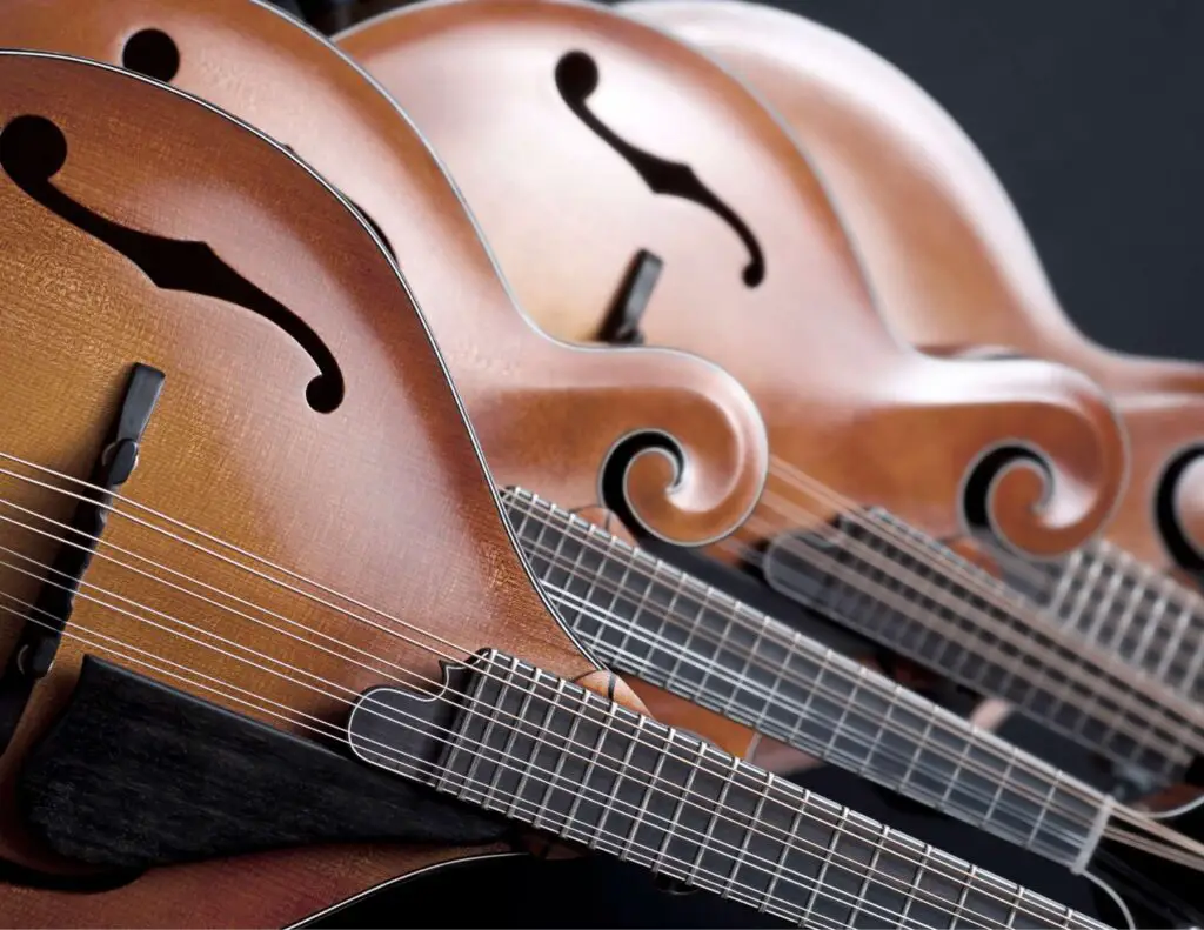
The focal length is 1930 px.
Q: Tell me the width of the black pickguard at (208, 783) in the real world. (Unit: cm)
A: 4.4 cm
